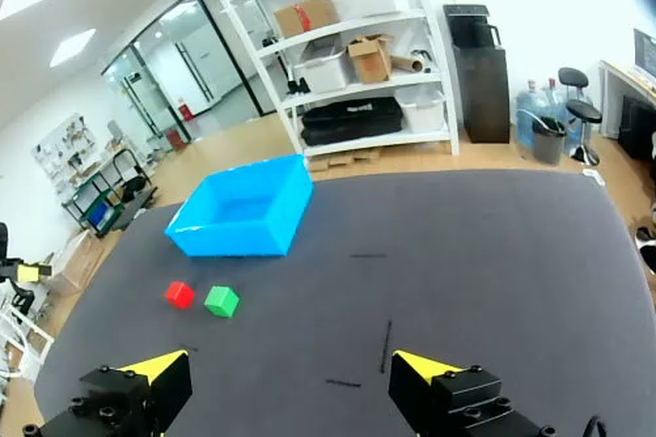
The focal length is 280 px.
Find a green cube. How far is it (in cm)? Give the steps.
Position in the image: (223, 302)
Opposite edges: (207, 293), (236, 308)
Apparent span = √((236 − 207)² + (308 − 293)²) = 33 px
Actual span ≈ 4.5 cm
Distance from the camera = focal length × actual span / apparent span = 280 × 4.5 / 33 = 38.2 cm
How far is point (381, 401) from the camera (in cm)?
22.5
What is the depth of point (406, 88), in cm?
153.7
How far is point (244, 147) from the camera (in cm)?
279.8
